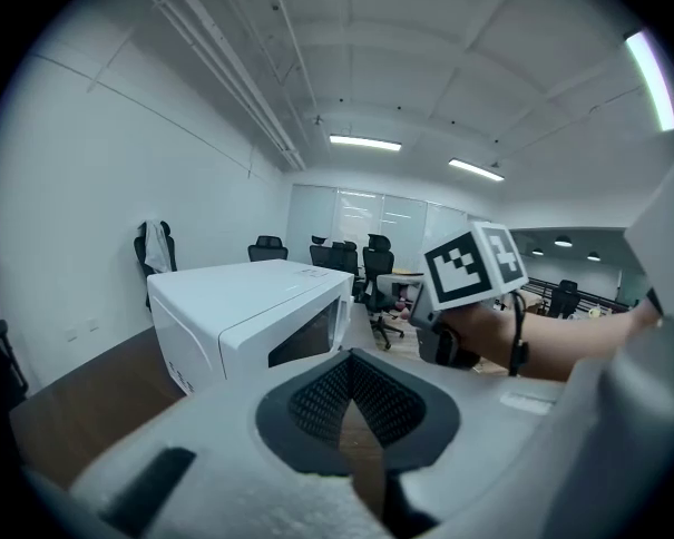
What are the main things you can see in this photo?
Gripper, white microwave, office chairs, marker cube, arm, ceiling lights
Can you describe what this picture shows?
A fisheye view from a gripper shows a white microwave-like appliance on a brown surface in an office with black chairs, while a person's arm reaches in from the right beside a cube with black-and-white markers.
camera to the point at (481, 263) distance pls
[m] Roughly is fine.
0.1 meters
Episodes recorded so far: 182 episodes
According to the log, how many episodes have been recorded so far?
182 episodes
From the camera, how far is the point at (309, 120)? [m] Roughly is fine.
2.8 meters
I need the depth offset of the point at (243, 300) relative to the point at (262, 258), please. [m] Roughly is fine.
-1.9 meters
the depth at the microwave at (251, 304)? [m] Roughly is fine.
0.2 meters
